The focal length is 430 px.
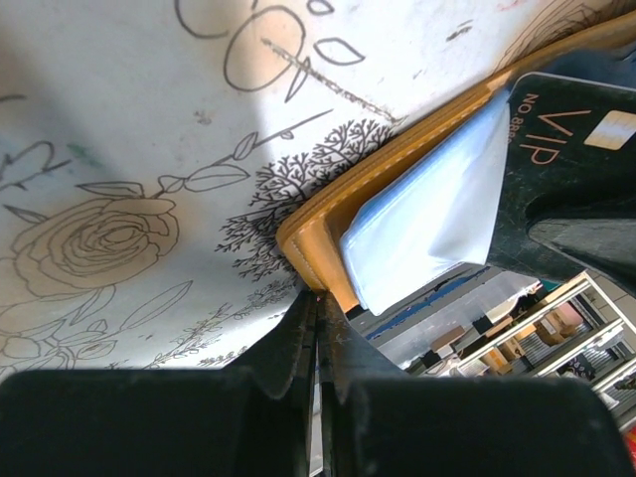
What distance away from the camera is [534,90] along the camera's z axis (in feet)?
0.316

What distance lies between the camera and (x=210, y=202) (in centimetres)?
7.9

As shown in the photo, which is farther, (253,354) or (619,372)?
(619,372)

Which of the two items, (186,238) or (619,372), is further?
(619,372)

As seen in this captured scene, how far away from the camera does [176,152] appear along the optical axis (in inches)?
2.54

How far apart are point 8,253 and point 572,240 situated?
140mm

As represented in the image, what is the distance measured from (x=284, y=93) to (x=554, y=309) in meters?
4.323

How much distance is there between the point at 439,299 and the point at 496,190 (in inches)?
7.13

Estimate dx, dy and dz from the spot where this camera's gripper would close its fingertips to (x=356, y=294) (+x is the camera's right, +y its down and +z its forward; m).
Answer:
(0.013, -0.002, -0.012)

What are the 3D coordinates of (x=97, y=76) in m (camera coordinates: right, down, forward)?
(-0.025, -0.019, 0.049)

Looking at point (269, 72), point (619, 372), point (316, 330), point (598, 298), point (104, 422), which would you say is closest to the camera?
point (104, 422)

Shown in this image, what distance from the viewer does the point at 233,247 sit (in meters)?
0.097

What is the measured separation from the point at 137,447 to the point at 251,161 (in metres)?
0.053

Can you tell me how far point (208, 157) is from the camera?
0.069 metres

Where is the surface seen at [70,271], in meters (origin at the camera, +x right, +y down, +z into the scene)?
(-0.043, 0.006, 0.074)

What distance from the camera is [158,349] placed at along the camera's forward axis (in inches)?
4.78

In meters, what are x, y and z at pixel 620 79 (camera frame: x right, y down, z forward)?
(0.075, -0.040, 0.105)

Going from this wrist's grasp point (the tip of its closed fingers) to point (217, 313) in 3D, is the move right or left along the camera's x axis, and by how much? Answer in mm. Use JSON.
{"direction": "left", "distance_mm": 28}

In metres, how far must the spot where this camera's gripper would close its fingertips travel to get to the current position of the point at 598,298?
4.381

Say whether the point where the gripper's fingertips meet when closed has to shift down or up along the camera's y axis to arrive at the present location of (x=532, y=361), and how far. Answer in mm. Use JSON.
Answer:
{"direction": "down", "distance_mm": 1034}

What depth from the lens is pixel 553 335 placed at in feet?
12.275

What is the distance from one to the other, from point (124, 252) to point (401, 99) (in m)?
0.060

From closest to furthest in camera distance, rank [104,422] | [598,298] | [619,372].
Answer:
[104,422]
[619,372]
[598,298]

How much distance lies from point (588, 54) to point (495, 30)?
0.034m

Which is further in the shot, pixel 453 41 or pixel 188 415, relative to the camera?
pixel 453 41

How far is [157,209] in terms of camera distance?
7.3 cm

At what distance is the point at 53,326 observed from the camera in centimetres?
8.5
